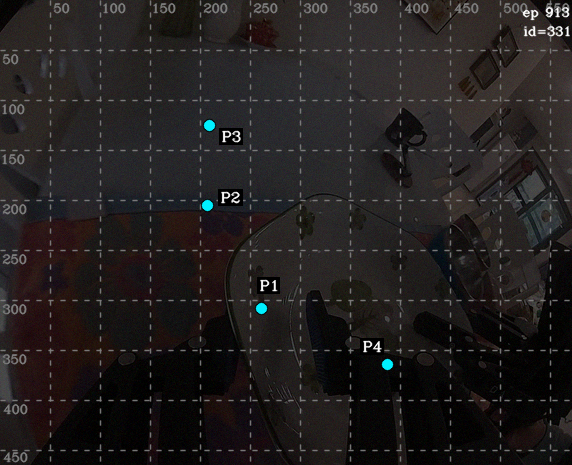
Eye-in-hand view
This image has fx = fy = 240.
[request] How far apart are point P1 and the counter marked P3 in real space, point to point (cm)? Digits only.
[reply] 24.4
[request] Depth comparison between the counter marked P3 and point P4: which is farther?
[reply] counter marked P3
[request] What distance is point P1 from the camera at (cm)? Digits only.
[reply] 11.5
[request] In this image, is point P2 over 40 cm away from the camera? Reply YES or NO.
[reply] NO
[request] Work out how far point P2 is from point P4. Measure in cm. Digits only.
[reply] 18.5
